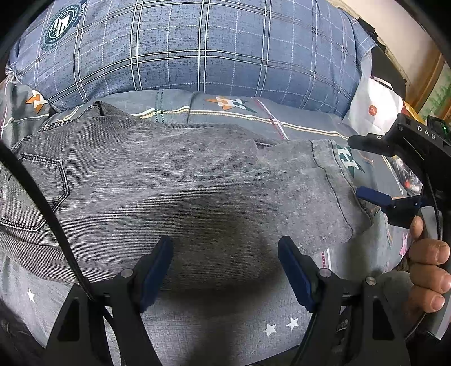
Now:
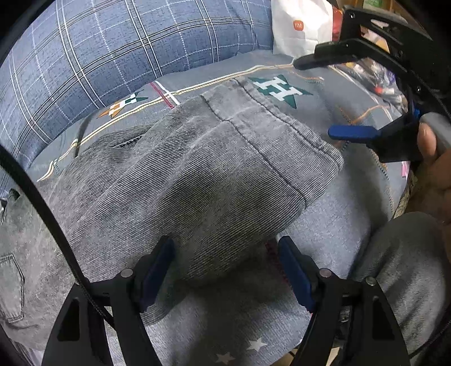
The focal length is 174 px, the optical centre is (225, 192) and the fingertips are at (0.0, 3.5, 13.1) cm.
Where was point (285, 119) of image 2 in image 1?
[350, 183]
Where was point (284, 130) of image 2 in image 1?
[349, 190]
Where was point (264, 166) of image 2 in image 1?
[337, 205]
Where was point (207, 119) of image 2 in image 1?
[310, 159]
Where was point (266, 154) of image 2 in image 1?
[338, 199]
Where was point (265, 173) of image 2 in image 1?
[337, 210]
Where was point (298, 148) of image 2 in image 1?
[354, 204]
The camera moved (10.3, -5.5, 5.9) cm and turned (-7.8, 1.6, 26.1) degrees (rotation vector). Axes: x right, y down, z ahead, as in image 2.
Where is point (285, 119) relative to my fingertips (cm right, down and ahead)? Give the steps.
Match in image 1: (350, 183)
Lens distortion: too large to triangulate
Estimated depth ≈ 17.2 cm
Right of the camera ≈ 6.7 cm
Down from the camera ≈ -8.2 cm
Offset = (right, down, depth) - fingertips = (6.7, -8.2, 17.2) - (0.0, 3.5, 13.1) = (6.7, -11.7, 4.1) cm
Between the fingers? no
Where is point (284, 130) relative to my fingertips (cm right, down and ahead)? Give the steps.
Match in image 1: (349, 190)
Lens distortion: too large to triangulate
Estimated depth ≈ 16.3 cm
Right of the camera ≈ 6.1 cm
Down from the camera ≈ -6.5 cm
Offset = (right, down, depth) - fingertips = (6.1, -6.5, 16.3) - (0.0, 3.5, 13.1) = (6.1, -10.0, 3.2) cm
Between the fingers? no
